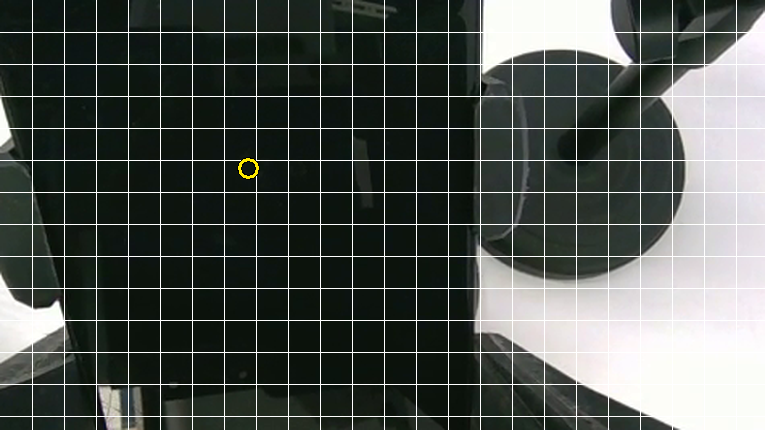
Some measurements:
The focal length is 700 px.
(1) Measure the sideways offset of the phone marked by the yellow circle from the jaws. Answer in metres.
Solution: left: 0.005 m
